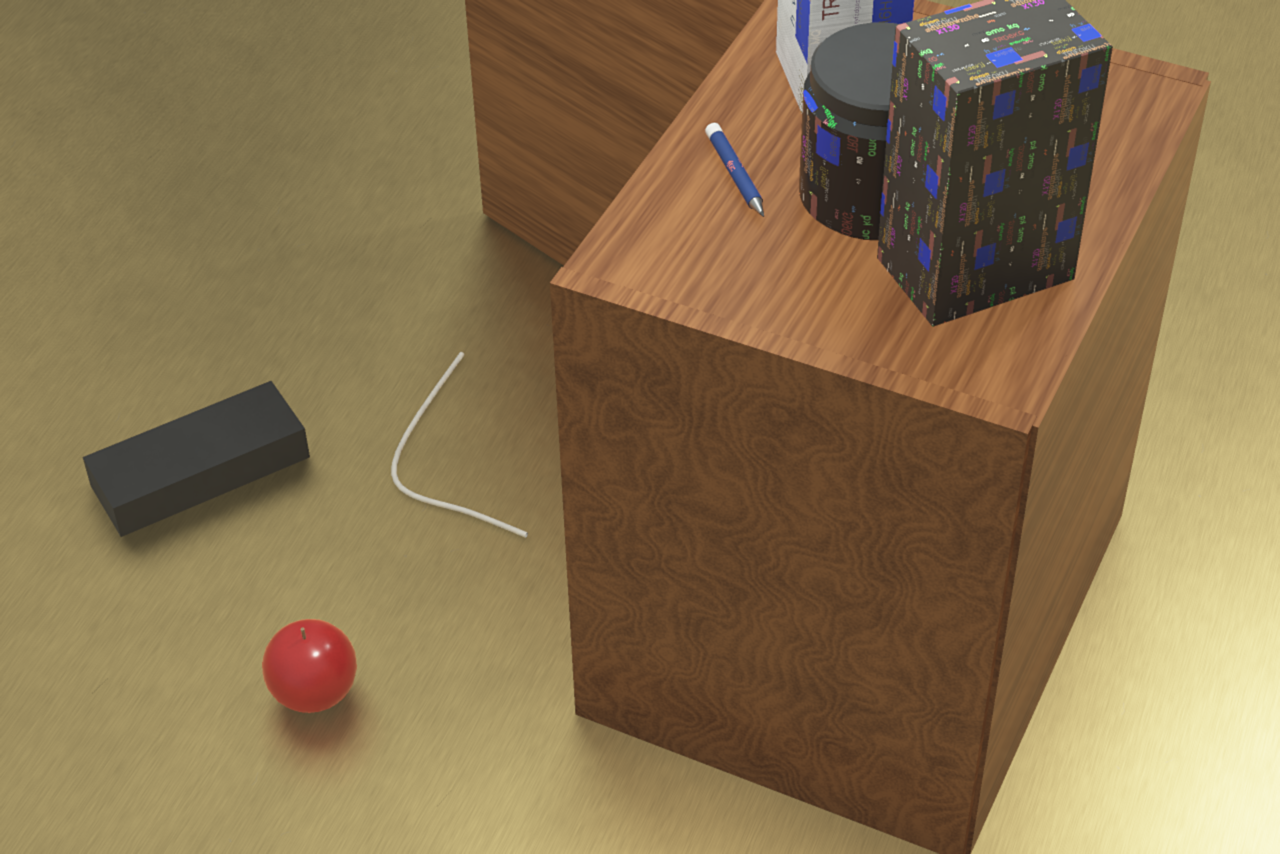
Operator: Guess how far the pen at 735,168 is from the lens.
Robot: Estimated at 133 centimetres.
Operator: What's the depth of the box at 989,152 in this frame?
Robot: About 117 centimetres.
Operator: What's the camera's distance to the block at 196,457?
Robot: Roughly 170 centimetres from the viewpoint.
Operator: What's the depth of point 768,750 in this frame?
Robot: Its depth is about 149 centimetres.
Operator: What's the range from the camera to point 1227,746?
Robot: Its depth is about 154 centimetres.
